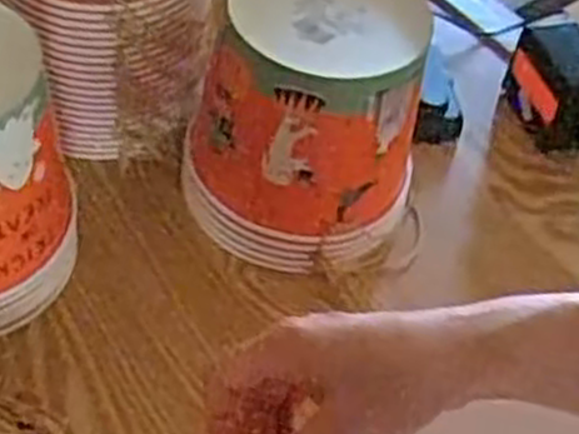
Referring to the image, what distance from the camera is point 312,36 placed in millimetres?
619

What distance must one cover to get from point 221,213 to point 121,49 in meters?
0.142

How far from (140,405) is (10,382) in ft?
0.272

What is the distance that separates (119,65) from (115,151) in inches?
3.46

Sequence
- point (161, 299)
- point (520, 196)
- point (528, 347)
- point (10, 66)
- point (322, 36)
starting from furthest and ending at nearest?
1. point (520, 196)
2. point (161, 299)
3. point (322, 36)
4. point (10, 66)
5. point (528, 347)

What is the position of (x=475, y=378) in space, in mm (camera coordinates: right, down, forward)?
(78, 68, 440)

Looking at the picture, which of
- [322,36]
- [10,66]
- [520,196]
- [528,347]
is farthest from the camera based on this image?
[520,196]

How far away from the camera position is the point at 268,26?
0.610 meters

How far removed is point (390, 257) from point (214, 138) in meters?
0.160

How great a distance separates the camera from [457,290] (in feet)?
2.328

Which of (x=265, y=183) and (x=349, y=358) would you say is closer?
(x=349, y=358)

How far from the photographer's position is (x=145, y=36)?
65.6 centimetres

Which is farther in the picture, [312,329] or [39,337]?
[39,337]

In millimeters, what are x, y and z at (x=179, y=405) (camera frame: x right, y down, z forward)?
(-71, 120, 633)

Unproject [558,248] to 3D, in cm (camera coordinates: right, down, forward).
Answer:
(19.3, 2.1, 75.2)

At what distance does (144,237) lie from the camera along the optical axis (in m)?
0.708

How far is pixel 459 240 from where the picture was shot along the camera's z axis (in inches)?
29.11

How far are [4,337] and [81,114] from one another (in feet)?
0.573

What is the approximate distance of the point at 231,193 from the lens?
0.661m

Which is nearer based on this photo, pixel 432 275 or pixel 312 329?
pixel 312 329

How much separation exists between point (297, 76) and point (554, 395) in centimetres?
23.9

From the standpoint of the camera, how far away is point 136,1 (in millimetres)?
630

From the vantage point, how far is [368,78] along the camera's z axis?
0.587 m
